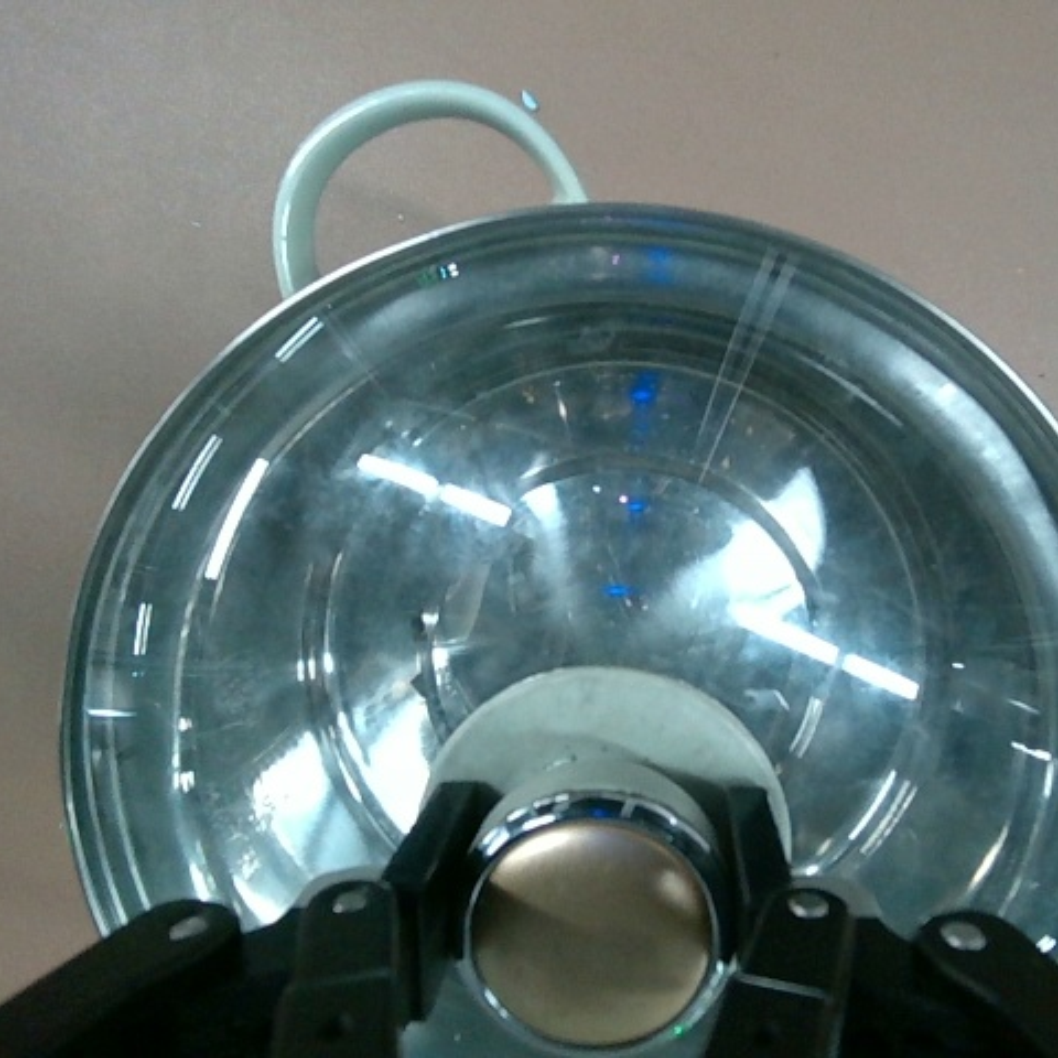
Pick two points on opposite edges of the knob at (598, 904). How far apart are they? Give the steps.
Actual size ~ 3.6 cm
Endpoints: (470, 904), (715, 904)
Apparent size = 715 - 470 = 245 px
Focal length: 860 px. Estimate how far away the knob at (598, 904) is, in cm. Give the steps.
Distance from the camera = focal length * actual size / apparent size = 860 * 3.6 / 245 = 12.6 cm
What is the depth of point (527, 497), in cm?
26.3
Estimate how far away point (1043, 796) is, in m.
0.206
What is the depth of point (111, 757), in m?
0.190
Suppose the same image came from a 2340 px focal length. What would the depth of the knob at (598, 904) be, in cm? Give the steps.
Distance from the camera = focal length * actual size / apparent size = 2340 * 3.6 / 245 = 34.4 cm
